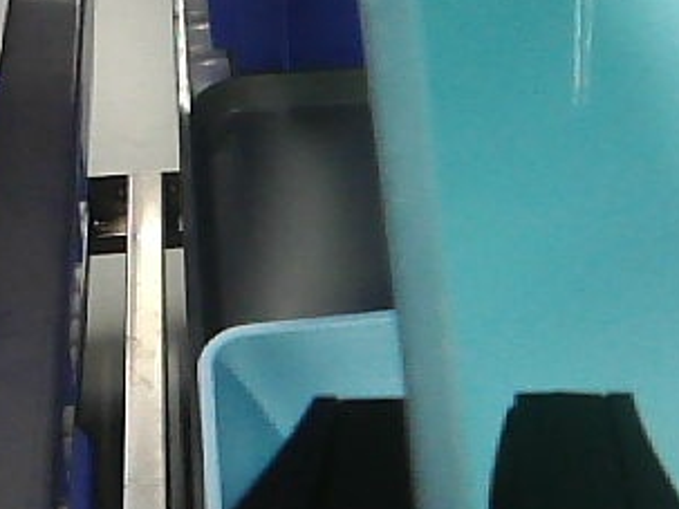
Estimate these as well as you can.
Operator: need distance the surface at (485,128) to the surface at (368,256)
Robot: approx. 0.321 m
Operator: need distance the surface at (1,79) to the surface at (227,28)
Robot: approx. 0.116 m
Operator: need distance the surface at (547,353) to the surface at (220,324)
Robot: approx. 0.318 m
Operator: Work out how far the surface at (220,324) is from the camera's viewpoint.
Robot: approx. 0.506 m
